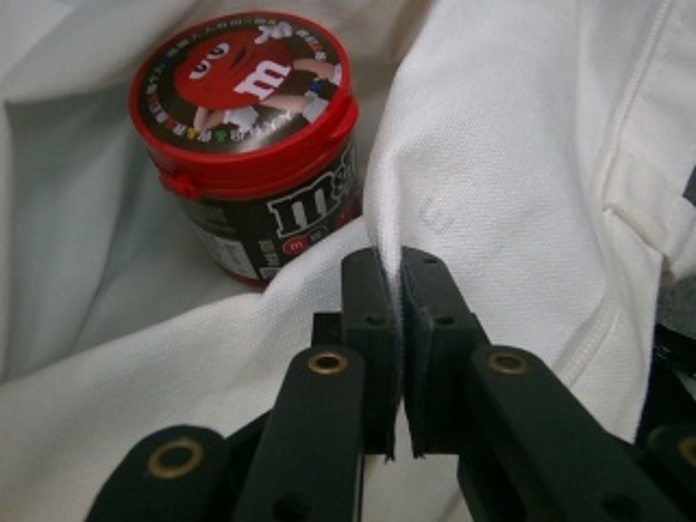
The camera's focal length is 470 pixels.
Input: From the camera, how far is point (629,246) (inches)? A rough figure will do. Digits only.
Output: 6
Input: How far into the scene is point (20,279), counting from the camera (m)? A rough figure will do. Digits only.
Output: 0.15
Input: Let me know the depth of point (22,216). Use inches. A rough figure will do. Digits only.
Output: 6
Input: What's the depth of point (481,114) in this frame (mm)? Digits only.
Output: 114
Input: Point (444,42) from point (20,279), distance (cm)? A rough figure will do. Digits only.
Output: 15
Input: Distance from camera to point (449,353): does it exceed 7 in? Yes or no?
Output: no
